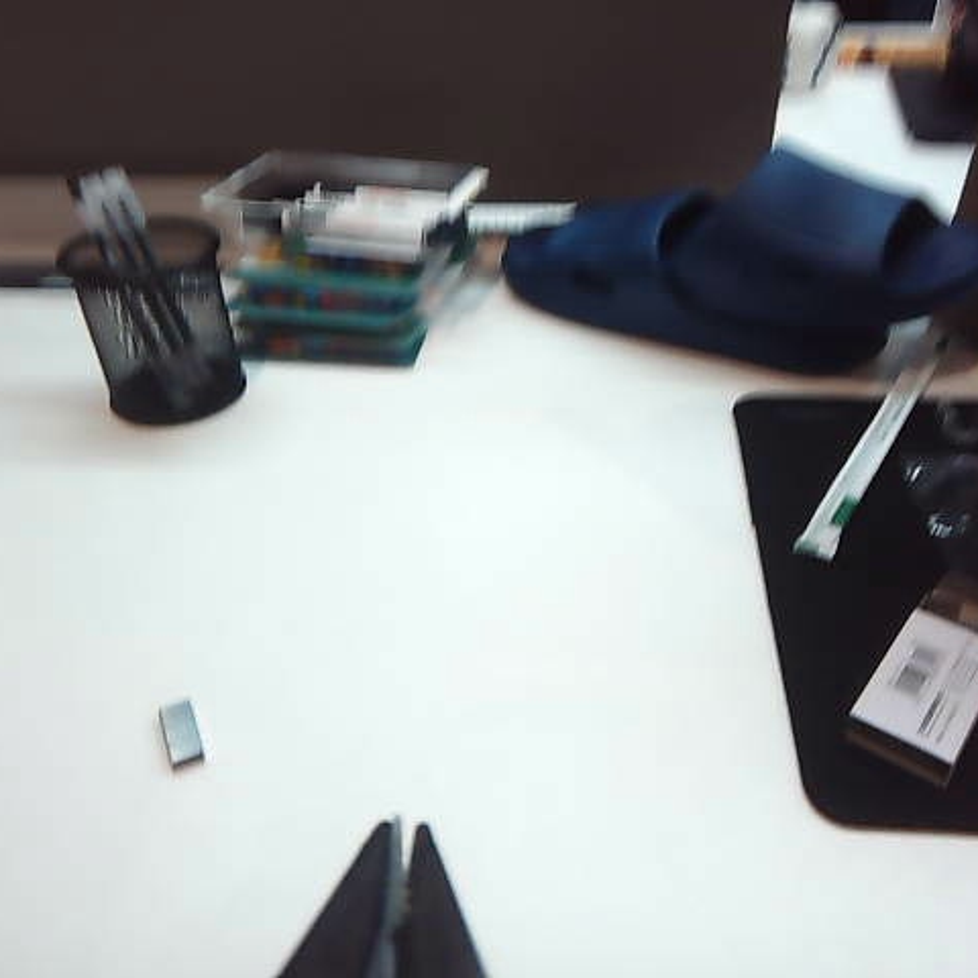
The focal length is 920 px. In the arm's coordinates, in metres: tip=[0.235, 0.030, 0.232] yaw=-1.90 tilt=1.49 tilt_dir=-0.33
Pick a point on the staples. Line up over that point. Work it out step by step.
Staples: at (182, 730)
Where the gripper would land: below the image
Offset right in the image ≈ -0.129 m
Offset up in the image ≈ 0.187 m
Image right, in the arm's axes = (cos(yaw), sin(yaw)) = (cos(-1.90), sin(-1.90)) = (-0.323, -0.946)
Image up, in the arm's axes = (-sin(yaw), cos(yaw)) = (0.946, -0.323)
Move = offset right * image right + offset up * image up = -0.129 * (-0.323, -0.946) + 0.187 * (0.946, -0.323) = (0.219, 0.062) m
Goal = tip + move = (0.235, 0.030) + (0.219, 0.062) = (0.454, 0.092) m
Distance to move = sqrt(0.219^2 + 0.062^2) = 0.228 m
Already lined up (within 0.02 m)? 0.228 >= 0.02, so no
